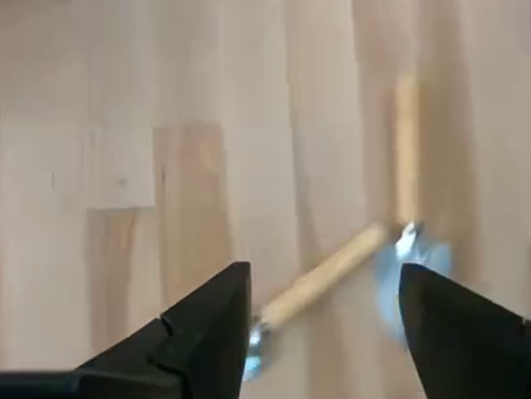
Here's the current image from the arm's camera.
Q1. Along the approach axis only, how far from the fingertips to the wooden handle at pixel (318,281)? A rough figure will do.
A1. 14 cm.

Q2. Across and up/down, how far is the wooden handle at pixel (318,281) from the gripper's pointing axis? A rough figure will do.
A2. Right 1 cm, down 8 cm.

